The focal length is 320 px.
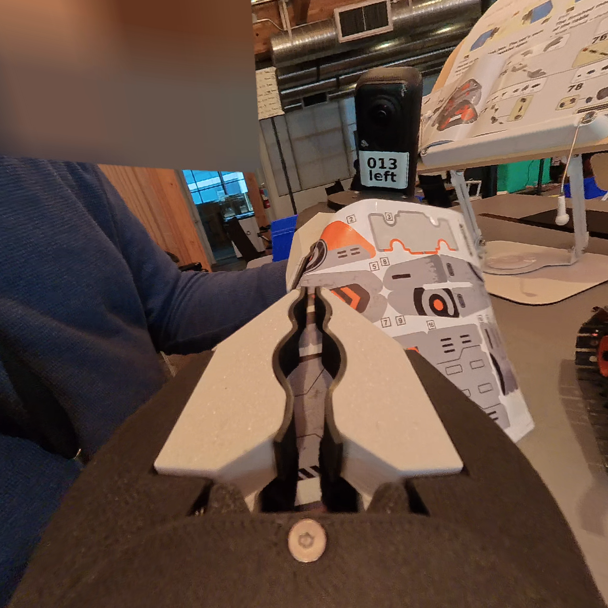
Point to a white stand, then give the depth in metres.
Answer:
(579, 206), 0.369 metres

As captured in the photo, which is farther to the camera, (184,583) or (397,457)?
(397,457)

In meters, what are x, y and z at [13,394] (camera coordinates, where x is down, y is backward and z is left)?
(0.052, -0.184, 0.164)

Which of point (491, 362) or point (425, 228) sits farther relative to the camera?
point (425, 228)

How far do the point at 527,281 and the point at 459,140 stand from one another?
20.1cm

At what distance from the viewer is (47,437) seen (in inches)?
7.50

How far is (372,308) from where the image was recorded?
0.140m

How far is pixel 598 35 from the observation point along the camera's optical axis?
1.086 ft

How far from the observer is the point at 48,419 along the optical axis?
0.638ft

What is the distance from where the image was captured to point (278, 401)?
3.03 inches

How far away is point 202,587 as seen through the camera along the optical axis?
0.140 ft

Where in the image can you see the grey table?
(589, 558)

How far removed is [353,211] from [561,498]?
198 millimetres

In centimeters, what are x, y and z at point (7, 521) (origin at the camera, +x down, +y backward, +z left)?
(11.0, -15.9, 14.9)

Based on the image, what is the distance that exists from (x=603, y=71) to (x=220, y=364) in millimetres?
453

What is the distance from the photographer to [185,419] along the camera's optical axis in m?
0.073

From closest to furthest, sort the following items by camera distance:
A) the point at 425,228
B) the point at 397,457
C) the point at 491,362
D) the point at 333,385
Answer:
the point at 397,457 → the point at 333,385 → the point at 491,362 → the point at 425,228

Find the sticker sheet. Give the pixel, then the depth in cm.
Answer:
[425,303], 14.3 cm

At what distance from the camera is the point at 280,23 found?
4.643 m

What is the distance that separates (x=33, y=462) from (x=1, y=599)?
0.061m
